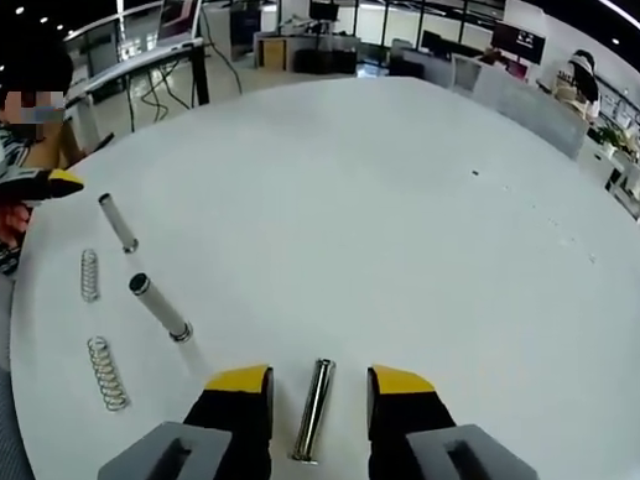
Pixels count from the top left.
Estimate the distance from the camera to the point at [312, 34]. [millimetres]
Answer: 3608 mm
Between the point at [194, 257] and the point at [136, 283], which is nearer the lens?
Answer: The point at [136, 283]
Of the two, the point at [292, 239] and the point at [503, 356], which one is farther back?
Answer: The point at [292, 239]
